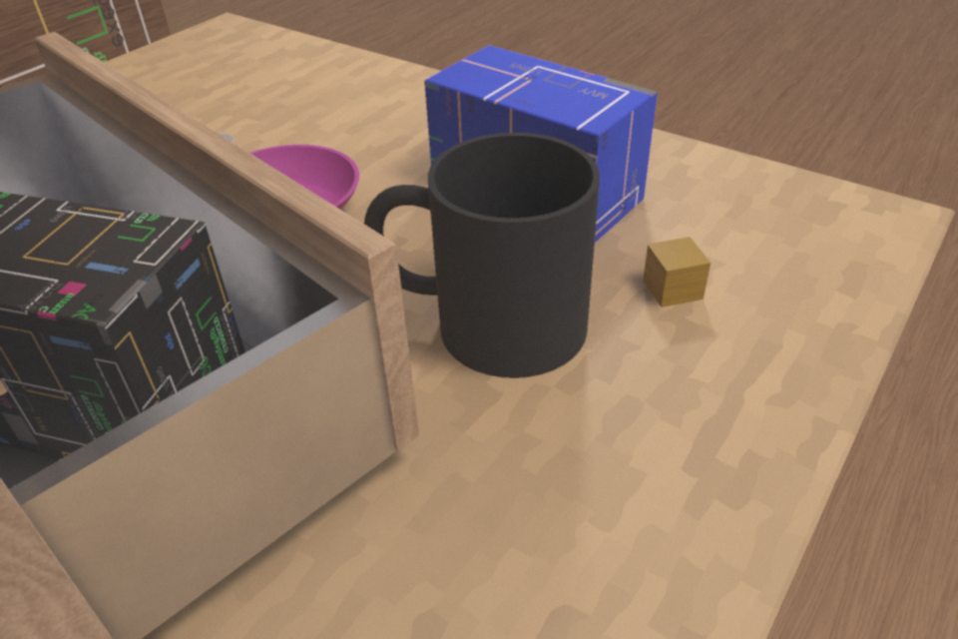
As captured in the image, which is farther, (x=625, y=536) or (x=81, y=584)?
(x=625, y=536)

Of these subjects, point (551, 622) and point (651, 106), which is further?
point (651, 106)

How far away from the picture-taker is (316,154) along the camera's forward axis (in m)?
0.521

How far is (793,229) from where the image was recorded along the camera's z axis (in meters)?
0.470

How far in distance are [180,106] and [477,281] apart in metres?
0.394

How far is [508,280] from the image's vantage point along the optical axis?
13.48 inches

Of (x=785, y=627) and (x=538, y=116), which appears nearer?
(x=538, y=116)

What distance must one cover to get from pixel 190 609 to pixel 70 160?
11.38 inches

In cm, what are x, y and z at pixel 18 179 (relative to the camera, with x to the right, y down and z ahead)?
(-26.0, -7.9, 44.0)

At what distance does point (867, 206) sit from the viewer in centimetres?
48.6

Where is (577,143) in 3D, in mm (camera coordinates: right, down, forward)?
(54, -96, 425)

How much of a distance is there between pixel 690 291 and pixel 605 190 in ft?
0.254

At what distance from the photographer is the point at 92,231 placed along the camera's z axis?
0.986 feet

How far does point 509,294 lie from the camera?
0.347m

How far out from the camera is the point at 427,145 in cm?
56.2

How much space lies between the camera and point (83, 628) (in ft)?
0.711

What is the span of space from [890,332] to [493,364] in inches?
8.07
